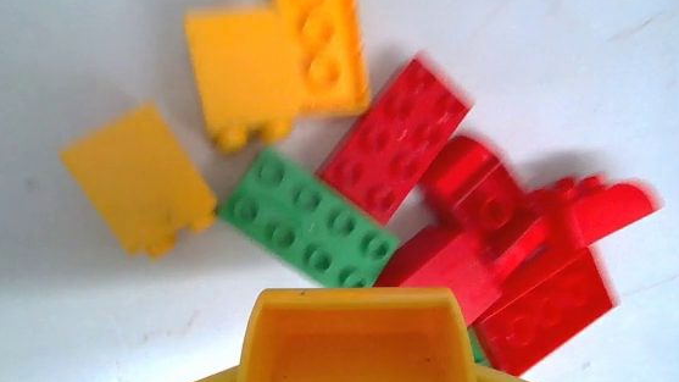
The longest visible dimension of the green brick at [280, 204] is 6 centimetres.
From the viewpoint of this photo, the green brick at [280, 204] is 17 centimetres away.
The depth of the hollow yellow brick at [243, 51] is 16 centimetres.
For the green brick at [280, 204], the width is 3 centimetres.
The estimated width of the hollow yellow brick at [243, 51] is 3 centimetres.
